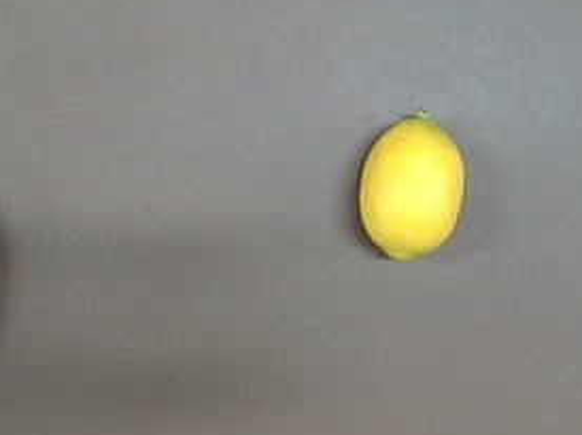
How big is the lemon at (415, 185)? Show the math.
Physical size ≈ 7.4 cm
Opposite edges: (368, 233), (455, 146)
Size in pixels = √((455 - 368)² + (233 - 146)²) = 123 px
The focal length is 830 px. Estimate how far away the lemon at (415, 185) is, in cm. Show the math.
Distance = focal length · physical size / size in pixels = 830 · 7.4 / 123 = 49.9 cm
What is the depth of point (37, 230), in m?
0.554
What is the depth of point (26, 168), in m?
0.546
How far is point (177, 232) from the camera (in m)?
0.554
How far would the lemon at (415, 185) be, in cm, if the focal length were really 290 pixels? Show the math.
Distance = focal length · physical size / size in pixels = 290 · 7.4 / 123 = 17.4 cm
